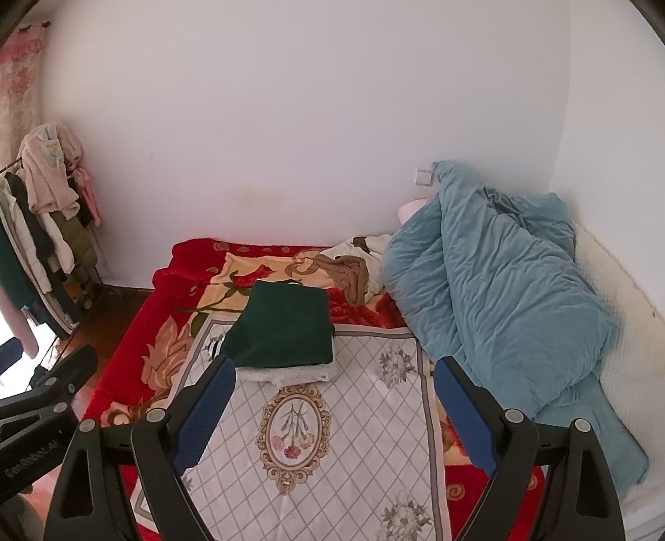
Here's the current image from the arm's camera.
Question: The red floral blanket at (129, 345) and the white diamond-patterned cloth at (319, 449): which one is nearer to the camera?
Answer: The white diamond-patterned cloth

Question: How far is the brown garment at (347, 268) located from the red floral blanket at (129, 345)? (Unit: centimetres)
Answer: 99.2 centimetres

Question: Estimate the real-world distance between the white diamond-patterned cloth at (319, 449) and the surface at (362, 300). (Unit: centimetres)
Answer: 60.2 centimetres

